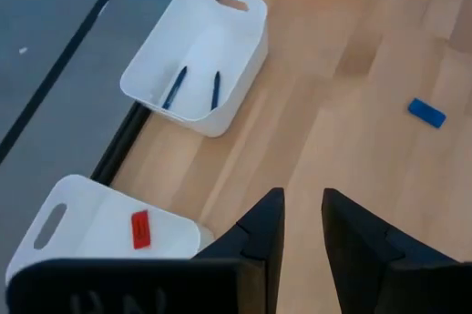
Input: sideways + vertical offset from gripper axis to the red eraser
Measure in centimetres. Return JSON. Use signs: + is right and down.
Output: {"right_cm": -19.2, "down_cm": 17.9}
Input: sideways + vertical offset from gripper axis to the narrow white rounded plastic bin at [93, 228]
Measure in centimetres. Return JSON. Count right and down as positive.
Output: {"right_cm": -26.6, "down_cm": 18.2}
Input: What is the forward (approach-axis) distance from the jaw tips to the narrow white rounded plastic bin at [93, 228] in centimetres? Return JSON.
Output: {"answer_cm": 24.8}
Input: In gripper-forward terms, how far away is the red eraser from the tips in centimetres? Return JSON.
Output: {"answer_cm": 23.6}
